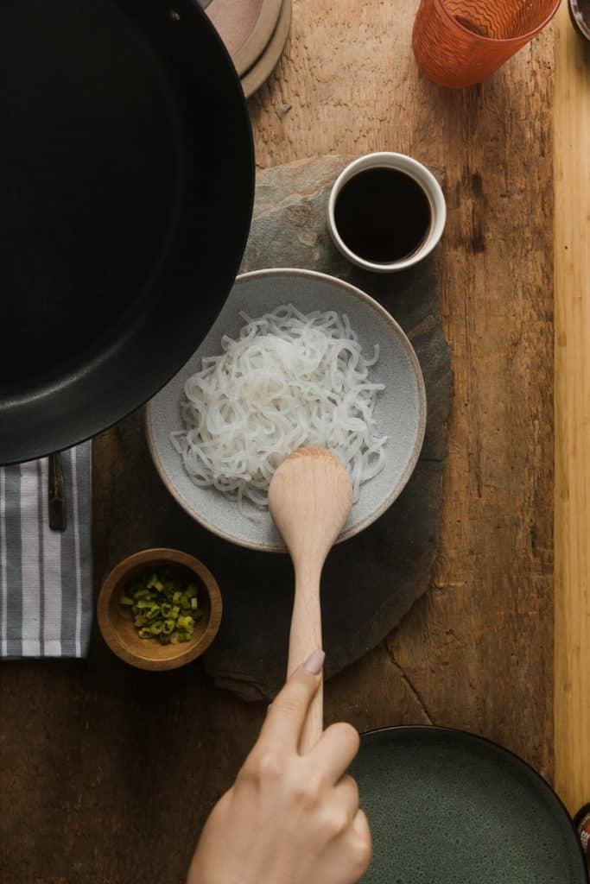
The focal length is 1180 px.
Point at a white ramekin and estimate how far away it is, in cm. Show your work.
Pixel: (421, 180)
Opposite edges: (390, 272), (394, 153)
Size in the image = sqrt((394 - 390)^2 + (272 - 153)^2) = 119 px
True size ≈ 7.6 cm
Distance from the camera = focal length * true size / size in the image = 1180 * 7.6 / 119 = 75.4 cm
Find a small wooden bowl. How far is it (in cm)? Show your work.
Pixel: (123, 618)
Opposite edges: (104, 640), (215, 580)
Size in the image = sqrt((215 - 104)^2 + (640 - 580)^2) = 126 px
True size ≈ 7.8 cm
Distance from the camera = focal length * true size / size in the image = 1180 * 7.8 / 126 = 73.0 cm
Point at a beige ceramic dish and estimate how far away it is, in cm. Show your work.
Pixel: (388, 407)
Opposite edges: (180, 505), (396, 322)
Size in the image = sqrt((396 - 180)^2 + (505 - 322)^2) = 283 px
True size ≈ 17.6 cm
Distance from the camera = focal length * true size / size in the image = 1180 * 17.6 / 283 = 73.4 cm
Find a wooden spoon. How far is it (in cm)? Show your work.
Pixel: (307, 544)
Opposite edges: (305, 750), (310, 448)
Size in the image = sqrt((310 - 305)^2 + (750 - 448)^2) = 302 px
True size ≈ 17.9 cm
Distance from the camera = focal length * true size / size in the image = 1180 * 17.9 / 302 = 69.9 cm
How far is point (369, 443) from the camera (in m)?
0.748
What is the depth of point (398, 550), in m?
0.782
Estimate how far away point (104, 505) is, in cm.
77.5
